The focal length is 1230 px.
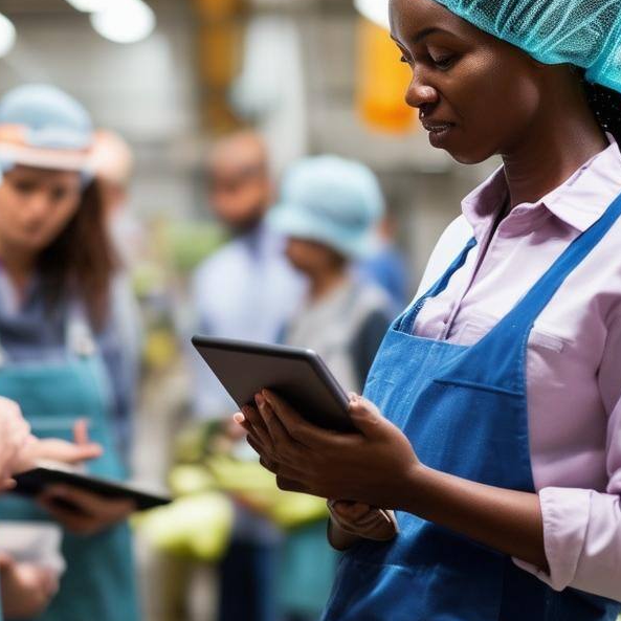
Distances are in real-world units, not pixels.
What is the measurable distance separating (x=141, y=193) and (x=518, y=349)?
35.6 feet

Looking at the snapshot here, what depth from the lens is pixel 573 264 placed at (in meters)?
1.32

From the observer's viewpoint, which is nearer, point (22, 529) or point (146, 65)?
point (22, 529)

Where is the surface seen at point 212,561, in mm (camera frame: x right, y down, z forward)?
(-392, 995, 4921)

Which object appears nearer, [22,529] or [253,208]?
[22,529]

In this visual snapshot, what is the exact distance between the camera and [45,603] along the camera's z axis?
2.28 meters

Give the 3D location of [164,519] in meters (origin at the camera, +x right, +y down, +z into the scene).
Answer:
(-0.54, 0.77, 4.55)

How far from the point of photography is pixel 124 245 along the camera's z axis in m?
6.01

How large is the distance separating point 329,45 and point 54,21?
8.94 feet

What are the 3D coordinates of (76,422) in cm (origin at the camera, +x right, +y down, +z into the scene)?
(-47, 23, 248)

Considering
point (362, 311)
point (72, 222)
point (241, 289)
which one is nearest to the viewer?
point (72, 222)

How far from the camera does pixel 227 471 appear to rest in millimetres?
3536

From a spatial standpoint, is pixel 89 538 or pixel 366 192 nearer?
pixel 89 538

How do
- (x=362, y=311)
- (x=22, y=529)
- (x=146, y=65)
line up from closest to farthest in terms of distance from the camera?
(x=22, y=529)
(x=362, y=311)
(x=146, y=65)

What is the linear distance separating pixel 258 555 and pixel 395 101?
334 centimetres

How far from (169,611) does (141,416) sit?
3.37 m

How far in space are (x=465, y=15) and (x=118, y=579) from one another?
150cm

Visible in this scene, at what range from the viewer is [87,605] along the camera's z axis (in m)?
2.41

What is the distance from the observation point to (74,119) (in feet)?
9.04

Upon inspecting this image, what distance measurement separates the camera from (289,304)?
412 cm

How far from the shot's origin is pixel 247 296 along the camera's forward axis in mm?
4124

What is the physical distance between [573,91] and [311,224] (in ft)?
7.01

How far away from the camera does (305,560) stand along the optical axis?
3.18 metres
